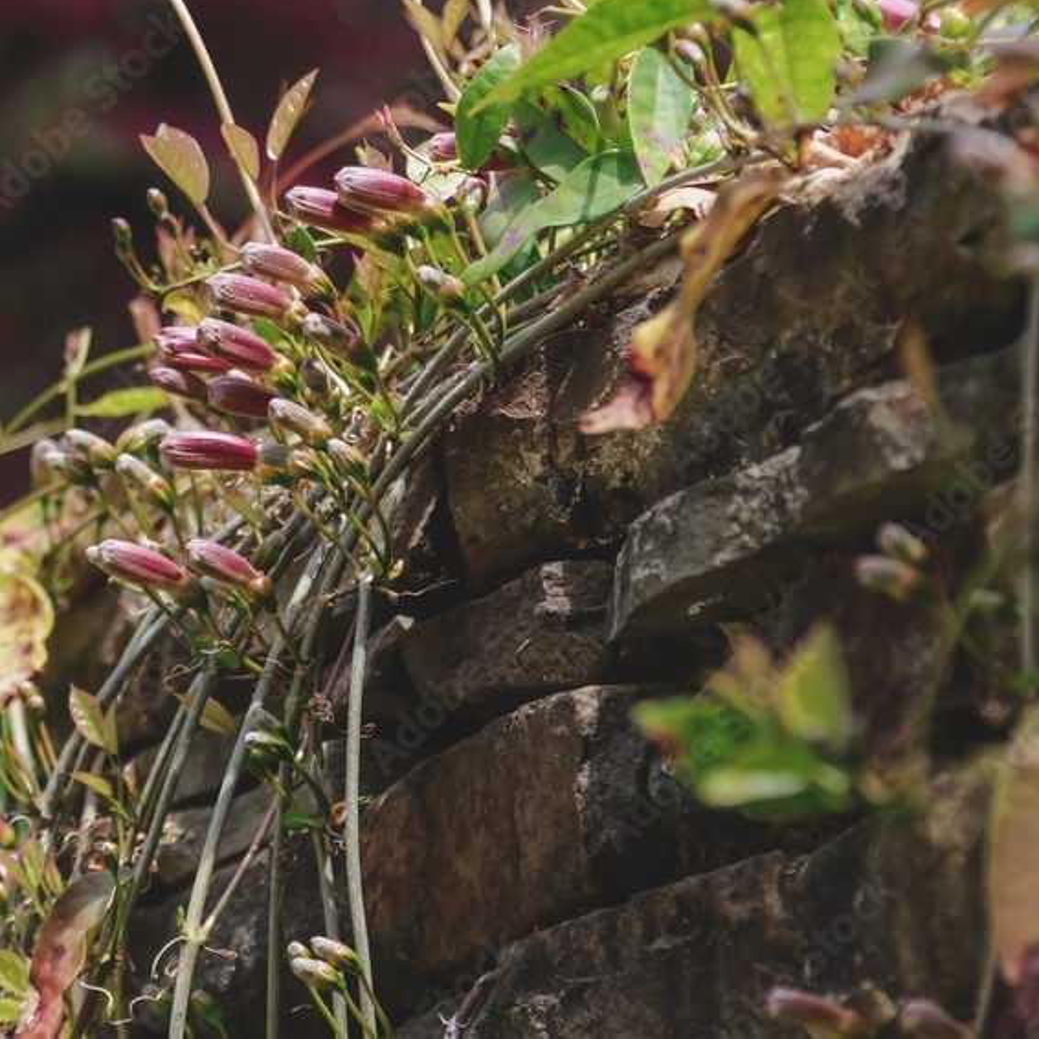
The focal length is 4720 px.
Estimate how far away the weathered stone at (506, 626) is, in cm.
104.1
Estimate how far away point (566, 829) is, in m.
1.025
